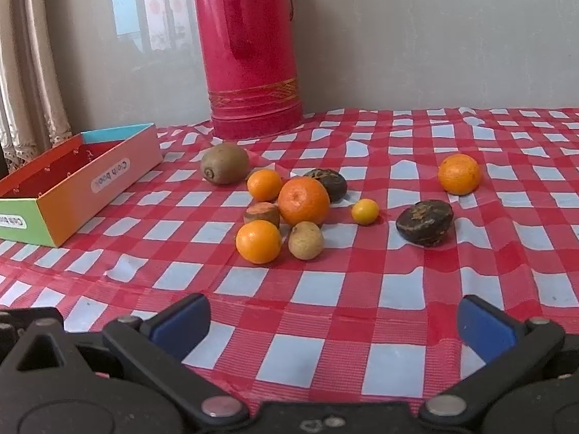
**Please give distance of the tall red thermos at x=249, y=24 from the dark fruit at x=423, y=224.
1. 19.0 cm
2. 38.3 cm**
2. 38.3 cm

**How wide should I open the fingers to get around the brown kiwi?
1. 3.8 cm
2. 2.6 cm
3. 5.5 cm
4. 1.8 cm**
3. 5.5 cm

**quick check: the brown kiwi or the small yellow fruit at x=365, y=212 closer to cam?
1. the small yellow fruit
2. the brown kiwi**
1. the small yellow fruit

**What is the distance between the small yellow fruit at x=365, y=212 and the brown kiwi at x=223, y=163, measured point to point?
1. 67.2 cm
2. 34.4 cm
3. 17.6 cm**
3. 17.6 cm

